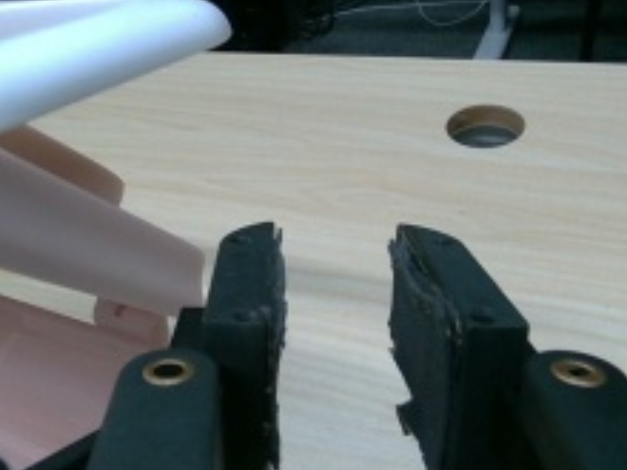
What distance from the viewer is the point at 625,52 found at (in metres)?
1.531

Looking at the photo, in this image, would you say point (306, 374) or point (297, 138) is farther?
point (297, 138)

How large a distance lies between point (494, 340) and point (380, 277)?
260 mm

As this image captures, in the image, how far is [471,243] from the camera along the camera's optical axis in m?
0.340

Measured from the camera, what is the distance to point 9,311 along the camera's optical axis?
0.194 m

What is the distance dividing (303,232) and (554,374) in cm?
30.2

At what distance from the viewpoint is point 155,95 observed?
52.1 centimetres

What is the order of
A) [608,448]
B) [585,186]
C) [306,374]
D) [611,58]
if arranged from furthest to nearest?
1. [611,58]
2. [585,186]
3. [306,374]
4. [608,448]

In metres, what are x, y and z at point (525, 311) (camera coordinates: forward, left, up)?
(0.302, -0.101, -0.037)

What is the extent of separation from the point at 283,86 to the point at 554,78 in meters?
0.199

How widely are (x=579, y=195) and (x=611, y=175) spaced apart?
0.025 meters

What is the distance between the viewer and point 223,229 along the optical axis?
0.382 meters

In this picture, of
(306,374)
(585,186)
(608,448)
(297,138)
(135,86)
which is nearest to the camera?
(608,448)

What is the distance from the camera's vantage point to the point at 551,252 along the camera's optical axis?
327mm

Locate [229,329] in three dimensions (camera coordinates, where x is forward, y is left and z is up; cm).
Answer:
(7.5, 1.0, -1.1)

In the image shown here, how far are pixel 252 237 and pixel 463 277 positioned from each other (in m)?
0.035

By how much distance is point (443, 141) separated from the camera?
40.9 cm

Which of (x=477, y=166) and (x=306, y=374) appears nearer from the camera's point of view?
(x=306, y=374)

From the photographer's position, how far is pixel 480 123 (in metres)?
0.434

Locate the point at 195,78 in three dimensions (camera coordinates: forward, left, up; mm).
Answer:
(531, 103, 136)

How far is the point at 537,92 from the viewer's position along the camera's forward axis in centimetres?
43.1

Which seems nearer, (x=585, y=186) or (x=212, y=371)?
(x=212, y=371)

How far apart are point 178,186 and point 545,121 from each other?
246 millimetres
